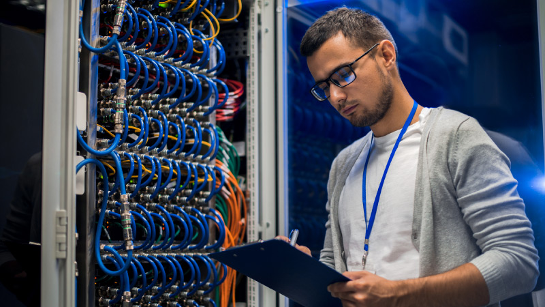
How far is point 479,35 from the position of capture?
2.20 m

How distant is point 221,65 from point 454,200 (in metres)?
1.59

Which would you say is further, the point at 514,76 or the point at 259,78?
the point at 259,78

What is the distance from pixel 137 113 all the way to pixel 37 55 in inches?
25.1

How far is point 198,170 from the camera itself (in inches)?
102

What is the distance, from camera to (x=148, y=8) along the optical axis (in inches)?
95.3

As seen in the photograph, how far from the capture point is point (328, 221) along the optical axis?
212cm

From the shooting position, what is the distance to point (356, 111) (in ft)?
6.22

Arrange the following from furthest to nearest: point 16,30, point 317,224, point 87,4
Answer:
point 317,224 → point 87,4 → point 16,30

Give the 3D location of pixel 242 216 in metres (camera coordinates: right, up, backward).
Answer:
(-0.16, -0.34, -2.89)

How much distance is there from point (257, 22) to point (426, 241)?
1578 millimetres

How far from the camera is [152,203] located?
2340mm

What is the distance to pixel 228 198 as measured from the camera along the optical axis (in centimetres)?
271

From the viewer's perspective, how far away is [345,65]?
73.2 inches

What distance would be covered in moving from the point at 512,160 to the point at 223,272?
1.43 meters

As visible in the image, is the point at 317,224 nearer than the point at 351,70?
No

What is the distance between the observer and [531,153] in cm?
204

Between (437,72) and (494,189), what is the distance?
872 mm

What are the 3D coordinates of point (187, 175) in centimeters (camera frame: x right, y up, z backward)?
(-41, -11, -259)

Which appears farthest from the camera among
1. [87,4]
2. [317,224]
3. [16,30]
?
[317,224]

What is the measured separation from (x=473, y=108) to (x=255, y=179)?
3.59 feet

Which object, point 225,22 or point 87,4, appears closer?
point 87,4

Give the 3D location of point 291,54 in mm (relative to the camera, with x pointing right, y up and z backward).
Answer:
(95, 500, -2717)
